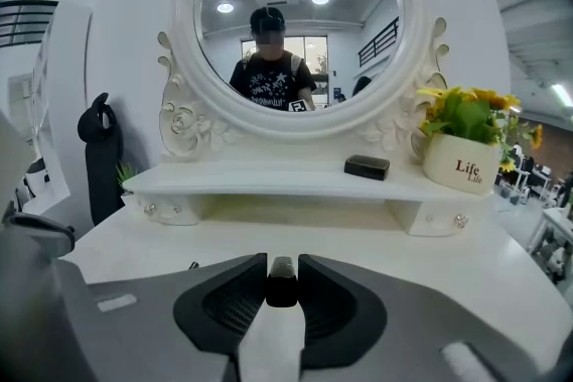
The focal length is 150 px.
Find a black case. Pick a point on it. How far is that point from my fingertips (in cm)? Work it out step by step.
Where the fingertips would meet: at (277, 252), depth ≈ 10.7 cm
Black case: at (366, 166), depth ≈ 21.1 cm
Ahead = object depth − fingertip depth = 21.1 − 10.7 = 10.4 cm
Right of the fingertips ≈ 12.4 cm
Down from the fingertips ≈ -7.4 cm
Distance = √(ahead² + right² + down²) = √(10.4² + 12.4² + (-7.4)²) = 17.8 cm
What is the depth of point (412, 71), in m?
0.188
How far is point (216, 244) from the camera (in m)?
0.217
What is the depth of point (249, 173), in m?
0.246
